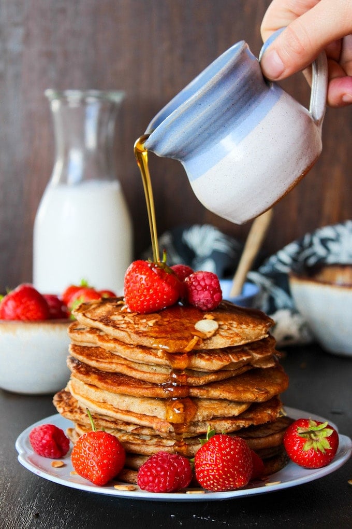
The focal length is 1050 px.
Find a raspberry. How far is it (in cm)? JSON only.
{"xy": [164, 473], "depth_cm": 46.4}
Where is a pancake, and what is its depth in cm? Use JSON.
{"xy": [173, 380], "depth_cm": 49.0}
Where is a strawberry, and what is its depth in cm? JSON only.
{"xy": [98, 456], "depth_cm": 47.2}
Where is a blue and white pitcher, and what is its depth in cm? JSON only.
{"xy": [241, 134], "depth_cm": 51.7}
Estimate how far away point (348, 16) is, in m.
0.53
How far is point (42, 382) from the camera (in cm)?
64.6
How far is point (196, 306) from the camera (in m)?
0.53
